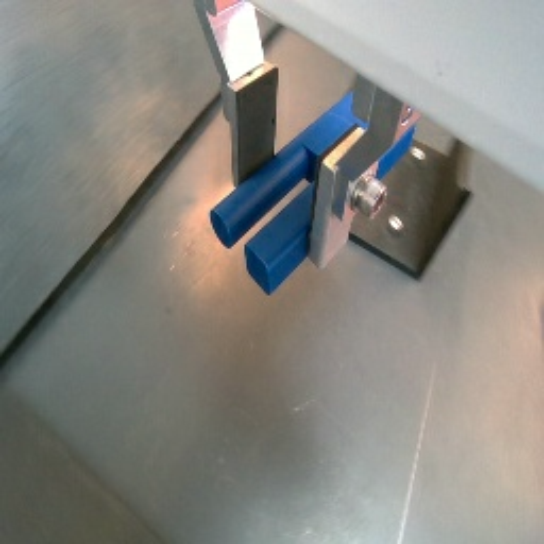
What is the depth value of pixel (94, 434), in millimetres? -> 199
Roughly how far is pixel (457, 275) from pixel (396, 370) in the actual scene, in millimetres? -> 91
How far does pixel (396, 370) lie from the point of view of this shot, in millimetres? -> 231
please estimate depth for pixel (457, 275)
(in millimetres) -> 270
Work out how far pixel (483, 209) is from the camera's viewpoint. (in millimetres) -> 304
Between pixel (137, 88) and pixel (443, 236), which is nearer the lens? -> pixel (443, 236)
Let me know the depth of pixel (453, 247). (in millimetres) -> 282
